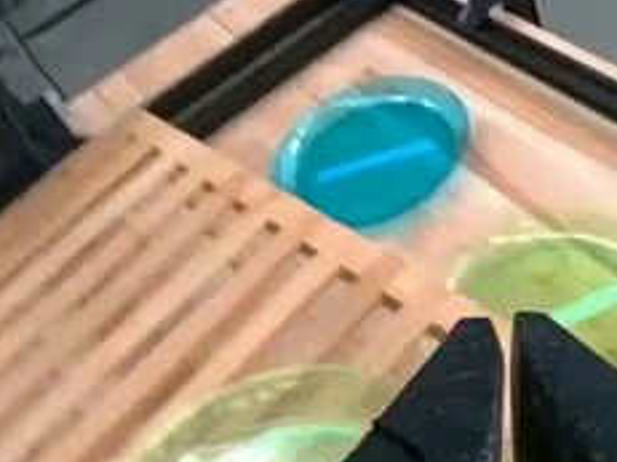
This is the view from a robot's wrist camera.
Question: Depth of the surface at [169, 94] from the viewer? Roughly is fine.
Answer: It's 80 cm away.

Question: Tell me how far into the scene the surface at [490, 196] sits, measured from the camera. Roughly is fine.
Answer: 60 cm from the camera.

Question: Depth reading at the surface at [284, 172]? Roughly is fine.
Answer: It's 68 cm away.

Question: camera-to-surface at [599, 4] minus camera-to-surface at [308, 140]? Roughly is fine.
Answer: 142 cm farther.

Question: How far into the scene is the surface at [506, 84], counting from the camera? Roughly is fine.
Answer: Close to 67 cm.

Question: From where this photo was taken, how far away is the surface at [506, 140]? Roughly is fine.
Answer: Close to 63 cm.

